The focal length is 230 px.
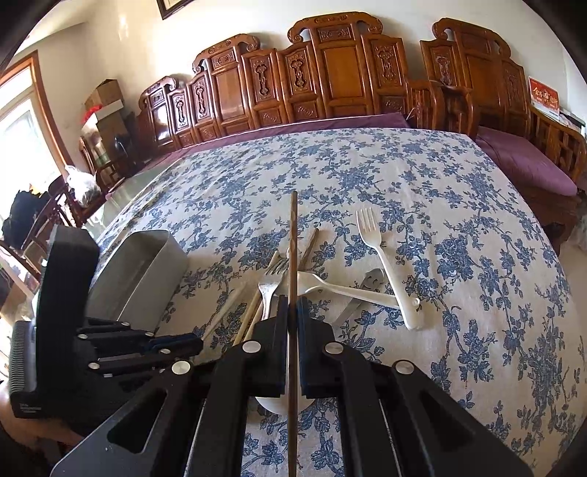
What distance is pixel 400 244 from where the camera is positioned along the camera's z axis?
23.7cm

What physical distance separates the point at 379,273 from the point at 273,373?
17.7 centimetres

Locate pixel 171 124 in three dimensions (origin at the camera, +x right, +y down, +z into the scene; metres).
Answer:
(-0.951, -0.968, 1.405)

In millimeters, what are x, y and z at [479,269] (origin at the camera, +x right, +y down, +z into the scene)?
(204, 23, 183)

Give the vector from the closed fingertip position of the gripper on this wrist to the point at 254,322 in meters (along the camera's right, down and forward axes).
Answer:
(-0.037, 0.035, 0.076)

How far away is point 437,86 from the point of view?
439mm

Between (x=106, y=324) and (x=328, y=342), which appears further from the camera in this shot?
(x=106, y=324)

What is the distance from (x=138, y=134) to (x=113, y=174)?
1.569ft

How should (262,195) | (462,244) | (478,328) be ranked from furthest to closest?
(262,195), (462,244), (478,328)

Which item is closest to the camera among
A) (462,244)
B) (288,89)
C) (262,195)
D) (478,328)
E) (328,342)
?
(328,342)

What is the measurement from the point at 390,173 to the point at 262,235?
9.44 inches

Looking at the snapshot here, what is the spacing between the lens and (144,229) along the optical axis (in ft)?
1.367

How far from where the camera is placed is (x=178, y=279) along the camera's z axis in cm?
27.1

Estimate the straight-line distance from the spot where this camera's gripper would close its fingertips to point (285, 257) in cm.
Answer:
13.7

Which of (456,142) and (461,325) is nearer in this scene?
(461,325)

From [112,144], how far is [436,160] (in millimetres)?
2219

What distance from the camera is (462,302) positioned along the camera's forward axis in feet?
0.548

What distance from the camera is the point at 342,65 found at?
0.884 metres

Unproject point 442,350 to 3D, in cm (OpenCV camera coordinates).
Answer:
(12.6, 8.6, 14.4)

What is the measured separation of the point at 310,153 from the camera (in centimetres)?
46.4

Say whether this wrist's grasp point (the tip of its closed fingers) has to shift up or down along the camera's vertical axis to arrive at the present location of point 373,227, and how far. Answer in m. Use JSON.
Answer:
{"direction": "up", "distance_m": 0.061}

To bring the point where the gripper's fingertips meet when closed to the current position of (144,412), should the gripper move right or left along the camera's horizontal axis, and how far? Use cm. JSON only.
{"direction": "left", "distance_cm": 4.5}

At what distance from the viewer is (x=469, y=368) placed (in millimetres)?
123

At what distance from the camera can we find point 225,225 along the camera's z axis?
13.45 inches

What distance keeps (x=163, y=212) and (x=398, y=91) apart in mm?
1187

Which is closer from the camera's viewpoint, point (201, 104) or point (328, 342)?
point (328, 342)

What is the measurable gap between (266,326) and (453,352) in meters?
0.163
